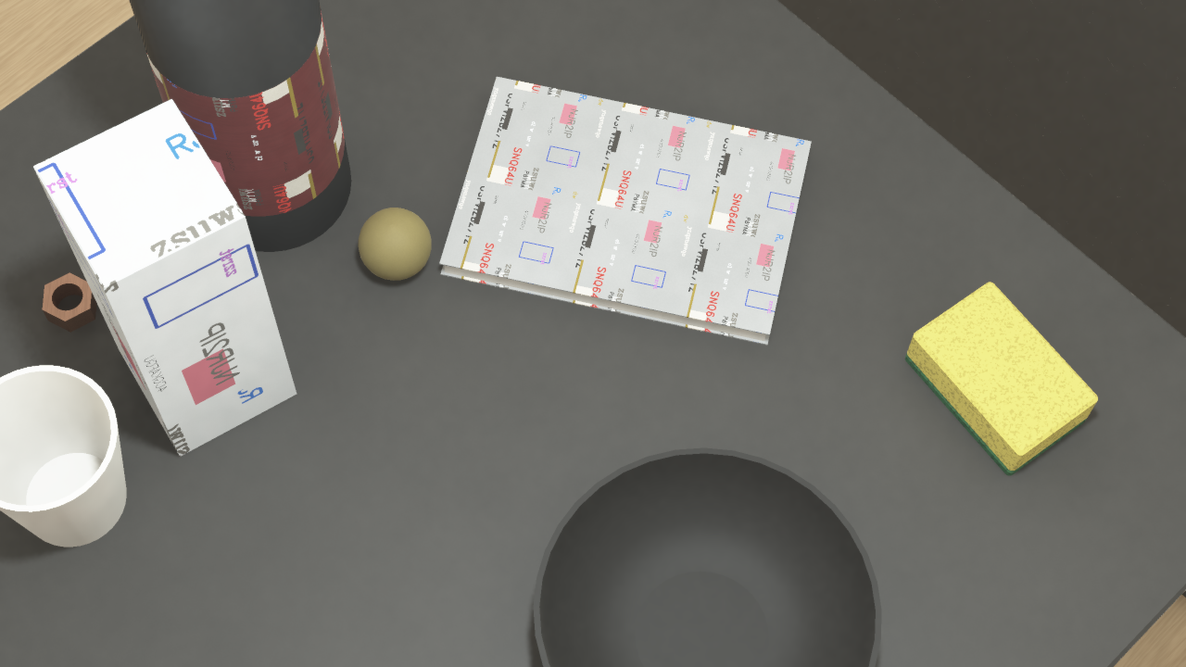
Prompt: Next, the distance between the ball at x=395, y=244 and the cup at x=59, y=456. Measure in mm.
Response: 208 mm

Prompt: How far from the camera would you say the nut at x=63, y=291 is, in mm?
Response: 1057 mm

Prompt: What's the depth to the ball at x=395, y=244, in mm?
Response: 1038 mm

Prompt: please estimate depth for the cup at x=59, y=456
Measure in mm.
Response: 1017 mm

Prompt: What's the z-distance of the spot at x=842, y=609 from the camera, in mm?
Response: 968 mm

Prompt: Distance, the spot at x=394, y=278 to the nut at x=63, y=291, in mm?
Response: 181 mm

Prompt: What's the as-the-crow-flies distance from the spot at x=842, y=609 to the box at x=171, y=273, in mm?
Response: 367 mm

